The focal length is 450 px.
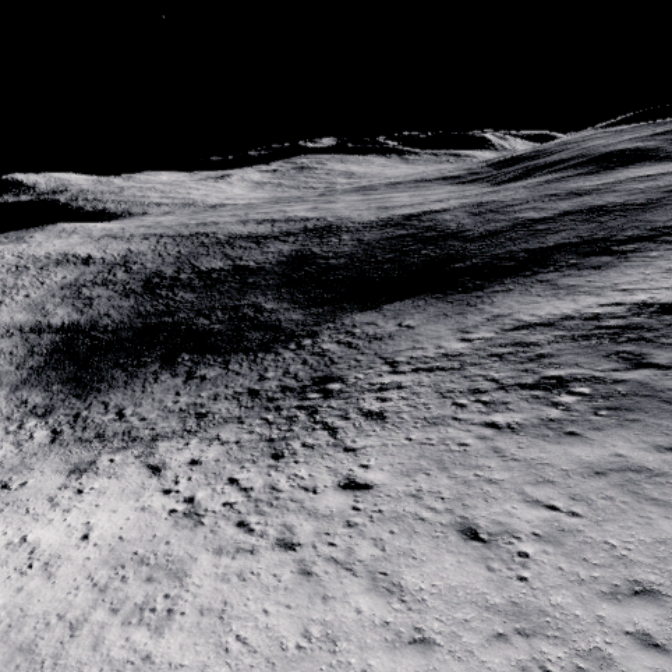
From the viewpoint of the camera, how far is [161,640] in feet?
32.2

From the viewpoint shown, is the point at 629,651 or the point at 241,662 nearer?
the point at 629,651

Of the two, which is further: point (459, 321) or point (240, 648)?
point (459, 321)

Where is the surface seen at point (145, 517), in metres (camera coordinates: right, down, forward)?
(-6.89, 6.67, 16.72)

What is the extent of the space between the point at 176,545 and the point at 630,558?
12263 millimetres

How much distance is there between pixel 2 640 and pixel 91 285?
6653cm

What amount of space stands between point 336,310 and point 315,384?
1783 cm

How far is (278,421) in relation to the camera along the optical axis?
78.5 ft

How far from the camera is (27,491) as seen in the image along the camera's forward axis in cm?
2359

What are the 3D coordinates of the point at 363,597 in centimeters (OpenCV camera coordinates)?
(60, 563, 946)

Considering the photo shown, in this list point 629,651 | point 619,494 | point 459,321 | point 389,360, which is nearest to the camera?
point 629,651

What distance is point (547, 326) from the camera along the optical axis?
81.0ft

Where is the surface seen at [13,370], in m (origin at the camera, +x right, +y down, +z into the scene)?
(-33.47, 3.66, 49.12)

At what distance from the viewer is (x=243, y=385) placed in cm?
3315

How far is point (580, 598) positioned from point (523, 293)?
2759cm

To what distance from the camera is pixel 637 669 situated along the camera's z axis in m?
6.39

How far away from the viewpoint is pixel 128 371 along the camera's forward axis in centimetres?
4395

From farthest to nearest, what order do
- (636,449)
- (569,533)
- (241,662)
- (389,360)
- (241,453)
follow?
(389,360) → (241,453) → (636,449) → (569,533) → (241,662)

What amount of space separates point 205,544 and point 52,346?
1928 inches

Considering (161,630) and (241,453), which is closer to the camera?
(161,630)

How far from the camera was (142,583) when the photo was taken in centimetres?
1235

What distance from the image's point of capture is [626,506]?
9880 mm

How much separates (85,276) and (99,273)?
198 cm
